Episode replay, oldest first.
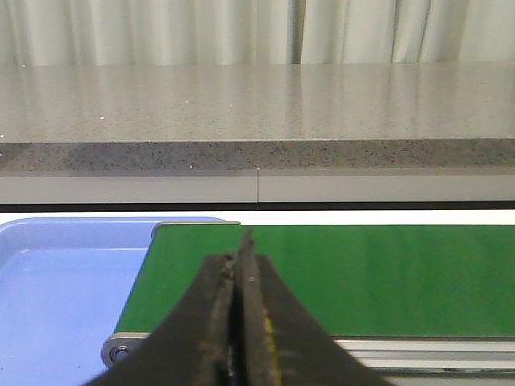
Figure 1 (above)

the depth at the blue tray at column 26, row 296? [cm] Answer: Approx. 45.3 cm
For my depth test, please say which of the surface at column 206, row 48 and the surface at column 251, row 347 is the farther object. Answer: The surface at column 206, row 48
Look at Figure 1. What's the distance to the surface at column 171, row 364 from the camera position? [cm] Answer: Approx. 7.0 cm
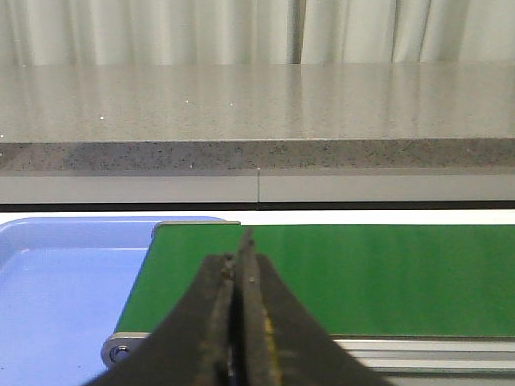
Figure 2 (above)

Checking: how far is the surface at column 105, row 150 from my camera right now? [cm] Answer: Approx. 59.8 cm
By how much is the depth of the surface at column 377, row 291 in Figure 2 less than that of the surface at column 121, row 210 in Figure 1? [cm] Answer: 29.0 cm
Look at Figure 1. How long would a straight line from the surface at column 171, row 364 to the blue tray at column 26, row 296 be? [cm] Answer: Approx. 43.9 cm
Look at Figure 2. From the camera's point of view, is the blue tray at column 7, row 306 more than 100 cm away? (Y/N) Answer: N
